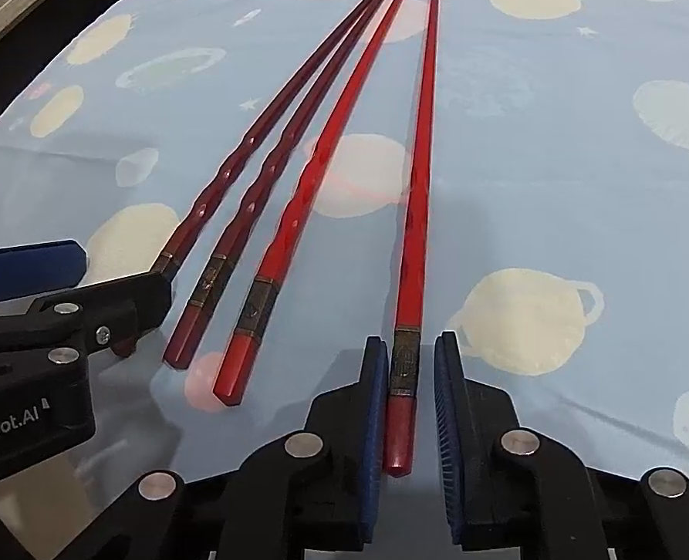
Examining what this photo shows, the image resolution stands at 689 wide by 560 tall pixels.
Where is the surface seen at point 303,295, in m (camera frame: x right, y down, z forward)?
(-0.013, 0.005, 0.149)

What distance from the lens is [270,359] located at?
0.139 meters

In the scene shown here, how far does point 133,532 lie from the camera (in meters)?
0.059

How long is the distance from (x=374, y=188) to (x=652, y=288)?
0.099 metres

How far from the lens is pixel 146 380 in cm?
14.5

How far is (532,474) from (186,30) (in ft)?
1.027

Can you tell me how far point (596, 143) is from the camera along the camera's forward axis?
15.5 cm

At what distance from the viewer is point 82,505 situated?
12.5cm

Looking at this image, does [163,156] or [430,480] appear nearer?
[430,480]

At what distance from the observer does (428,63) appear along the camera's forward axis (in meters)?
0.194

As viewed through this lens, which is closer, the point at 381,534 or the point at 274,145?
the point at 381,534

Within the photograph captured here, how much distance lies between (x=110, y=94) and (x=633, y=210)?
280 mm

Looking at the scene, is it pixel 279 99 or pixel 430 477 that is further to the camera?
pixel 279 99

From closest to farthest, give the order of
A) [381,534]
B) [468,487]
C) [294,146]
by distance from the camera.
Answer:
[468,487] < [381,534] < [294,146]

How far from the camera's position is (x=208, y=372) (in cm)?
14.2

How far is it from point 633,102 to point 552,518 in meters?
0.174

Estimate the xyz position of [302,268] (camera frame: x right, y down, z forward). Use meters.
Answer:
(-0.013, -0.004, 0.154)

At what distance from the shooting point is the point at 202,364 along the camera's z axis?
0.143 m

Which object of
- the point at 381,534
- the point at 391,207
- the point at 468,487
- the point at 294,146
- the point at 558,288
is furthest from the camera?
the point at 294,146

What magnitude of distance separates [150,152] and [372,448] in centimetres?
18.2

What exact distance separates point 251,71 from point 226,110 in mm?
31

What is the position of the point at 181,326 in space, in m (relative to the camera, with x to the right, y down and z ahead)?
(-0.053, 0.016, 0.149)

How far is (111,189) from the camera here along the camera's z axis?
0.200 metres
